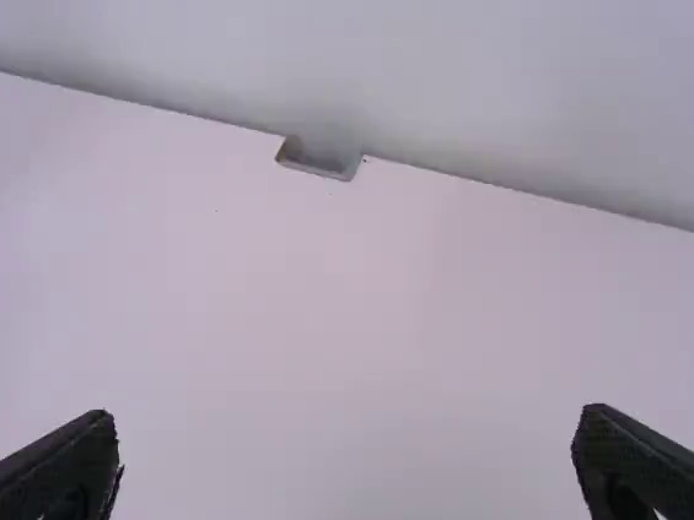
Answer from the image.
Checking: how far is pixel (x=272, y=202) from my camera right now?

360 millimetres

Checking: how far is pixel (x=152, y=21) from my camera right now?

378 millimetres

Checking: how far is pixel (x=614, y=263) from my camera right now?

327 millimetres

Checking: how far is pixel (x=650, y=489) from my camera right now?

72 millimetres

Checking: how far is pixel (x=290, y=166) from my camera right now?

379 millimetres

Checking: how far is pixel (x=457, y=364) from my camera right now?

289 millimetres

